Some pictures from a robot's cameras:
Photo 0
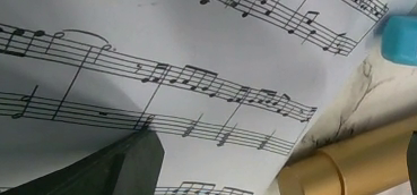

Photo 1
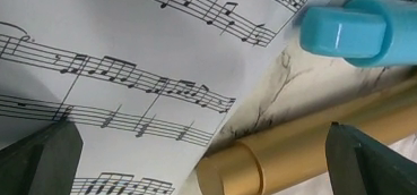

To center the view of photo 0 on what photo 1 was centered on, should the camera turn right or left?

right

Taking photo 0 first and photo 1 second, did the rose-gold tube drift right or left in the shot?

left

